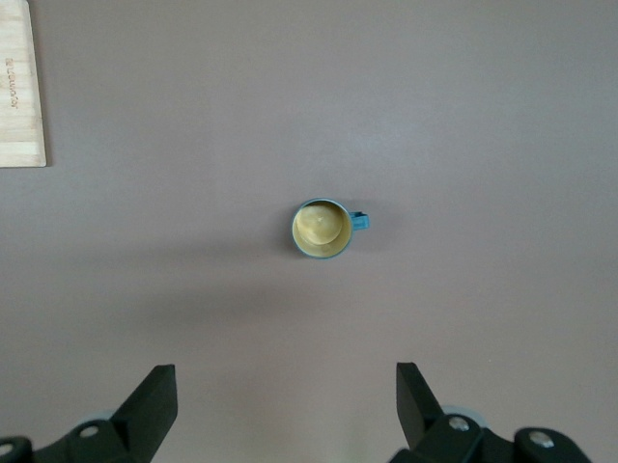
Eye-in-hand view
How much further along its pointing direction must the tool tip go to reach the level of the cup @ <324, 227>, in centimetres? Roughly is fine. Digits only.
43

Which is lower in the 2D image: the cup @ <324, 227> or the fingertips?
the fingertips

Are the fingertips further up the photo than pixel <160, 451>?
yes

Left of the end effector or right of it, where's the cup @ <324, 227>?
right

